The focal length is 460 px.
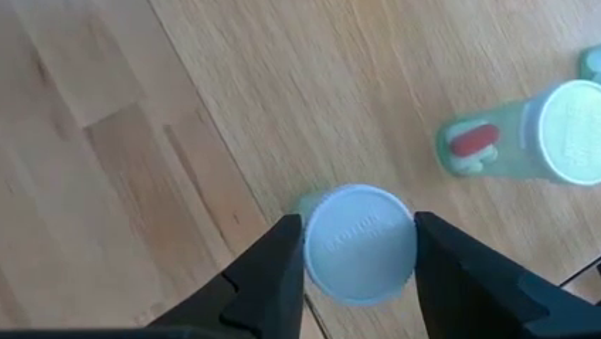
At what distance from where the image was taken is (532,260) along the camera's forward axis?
0.177 metres

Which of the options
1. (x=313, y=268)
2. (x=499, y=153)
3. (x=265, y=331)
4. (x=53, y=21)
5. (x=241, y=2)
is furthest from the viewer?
(x=53, y=21)

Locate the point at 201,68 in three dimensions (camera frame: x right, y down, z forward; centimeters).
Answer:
(-3.4, -3.5, 15.8)

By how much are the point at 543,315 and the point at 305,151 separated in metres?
0.111

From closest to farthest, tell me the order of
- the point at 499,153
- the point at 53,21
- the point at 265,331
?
the point at 265,331 < the point at 499,153 < the point at 53,21

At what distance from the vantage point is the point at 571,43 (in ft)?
0.597

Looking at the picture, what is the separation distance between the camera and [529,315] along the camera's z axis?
2.38 inches

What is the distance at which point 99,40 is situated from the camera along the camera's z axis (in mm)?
292

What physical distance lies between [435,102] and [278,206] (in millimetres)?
72

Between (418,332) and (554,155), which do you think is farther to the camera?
(418,332)

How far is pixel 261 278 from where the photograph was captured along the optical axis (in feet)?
0.241

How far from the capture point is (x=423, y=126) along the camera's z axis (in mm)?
172

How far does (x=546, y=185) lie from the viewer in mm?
179

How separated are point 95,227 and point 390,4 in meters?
0.224

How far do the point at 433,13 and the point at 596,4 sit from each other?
74 millimetres

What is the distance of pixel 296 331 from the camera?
0.303 feet

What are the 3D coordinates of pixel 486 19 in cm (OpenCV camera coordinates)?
(7.4, -5.9, 17.6)

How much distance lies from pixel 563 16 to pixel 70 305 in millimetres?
309

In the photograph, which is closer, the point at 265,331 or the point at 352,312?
the point at 265,331

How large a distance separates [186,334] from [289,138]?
128 millimetres

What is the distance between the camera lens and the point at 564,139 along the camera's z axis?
109 millimetres

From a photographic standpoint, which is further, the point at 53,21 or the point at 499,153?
the point at 53,21

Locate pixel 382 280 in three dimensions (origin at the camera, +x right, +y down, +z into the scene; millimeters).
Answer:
(18, 24, 100)
